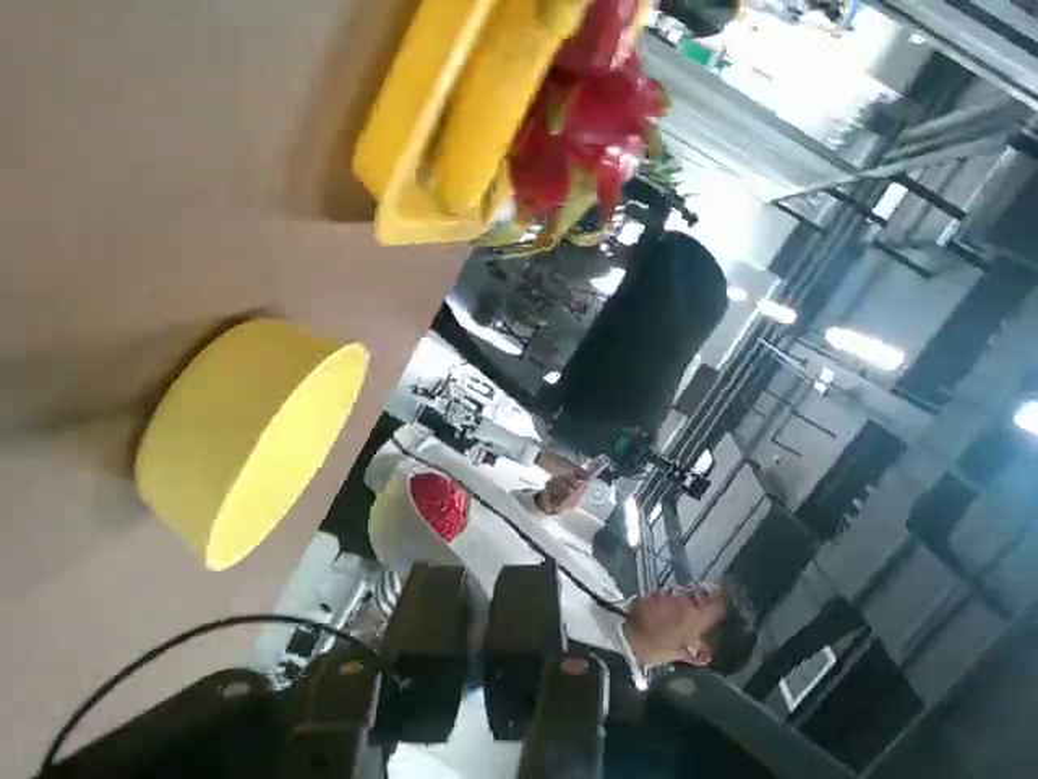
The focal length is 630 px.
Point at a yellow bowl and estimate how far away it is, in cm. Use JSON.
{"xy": [247, 422], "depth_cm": 23.5}
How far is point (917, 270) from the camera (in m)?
5.601
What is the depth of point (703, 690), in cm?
9.8
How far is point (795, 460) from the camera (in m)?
6.036
